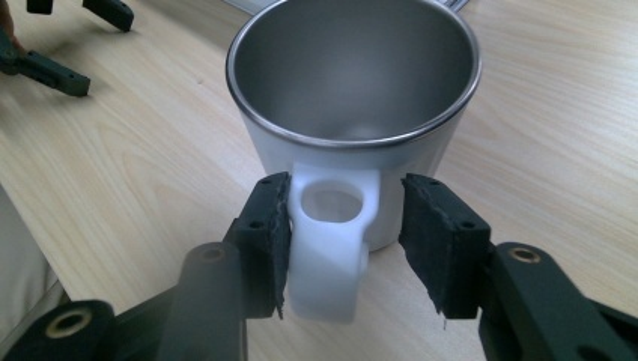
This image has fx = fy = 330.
[request] which one is more distant pixel column 543, row 87 or pixel column 20, row 80
[reply] Pixel column 20, row 80.
[request] How far would I have to move to get from pixel column 18, row 199 to pixel column 575, row 188 in a straight line in cm?
[reply] Around 35.1 centimeters.
[request] Looking at this photo, what's the depth of pixel column 474, row 152 in cm?
[reply] Around 20.8 centimeters.
[request] Let me know the depth of pixel column 18, row 199. Measure in cm.
[reply] Around 21.7 centimeters.
